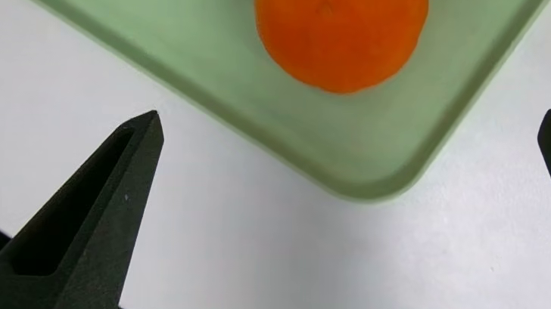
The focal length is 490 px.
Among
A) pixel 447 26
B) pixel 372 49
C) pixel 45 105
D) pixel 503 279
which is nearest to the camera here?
pixel 372 49

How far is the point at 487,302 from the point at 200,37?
0.703 feet

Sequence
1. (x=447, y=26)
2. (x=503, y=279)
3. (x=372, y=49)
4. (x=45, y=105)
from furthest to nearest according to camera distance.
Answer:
(x=45, y=105) > (x=503, y=279) > (x=447, y=26) > (x=372, y=49)

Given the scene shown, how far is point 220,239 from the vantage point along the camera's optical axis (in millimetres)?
289

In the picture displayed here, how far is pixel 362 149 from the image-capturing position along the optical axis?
0.260m

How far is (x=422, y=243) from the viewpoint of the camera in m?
0.267

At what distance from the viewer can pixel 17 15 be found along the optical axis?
0.283 m

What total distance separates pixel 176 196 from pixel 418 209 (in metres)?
0.137

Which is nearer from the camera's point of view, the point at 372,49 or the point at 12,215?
the point at 372,49

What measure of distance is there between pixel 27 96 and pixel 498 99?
0.261m

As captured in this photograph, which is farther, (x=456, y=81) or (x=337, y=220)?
(x=337, y=220)

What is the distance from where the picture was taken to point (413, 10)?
187 mm

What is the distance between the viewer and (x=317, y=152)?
0.265 metres

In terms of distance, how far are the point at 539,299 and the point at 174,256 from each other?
0.209 meters

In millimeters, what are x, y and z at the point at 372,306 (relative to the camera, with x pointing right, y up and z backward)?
(56, -87, -280)

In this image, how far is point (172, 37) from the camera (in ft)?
0.874

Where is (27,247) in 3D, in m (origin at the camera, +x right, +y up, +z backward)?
(-0.039, -0.015, -0.081)

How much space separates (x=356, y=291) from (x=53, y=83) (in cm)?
21.0

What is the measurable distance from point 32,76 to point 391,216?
218mm

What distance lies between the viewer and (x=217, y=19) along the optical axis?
0.852ft

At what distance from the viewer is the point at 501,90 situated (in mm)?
242

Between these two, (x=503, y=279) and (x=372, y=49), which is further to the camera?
(x=503, y=279)

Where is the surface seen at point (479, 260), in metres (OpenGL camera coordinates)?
(0.112, -0.058, -0.263)
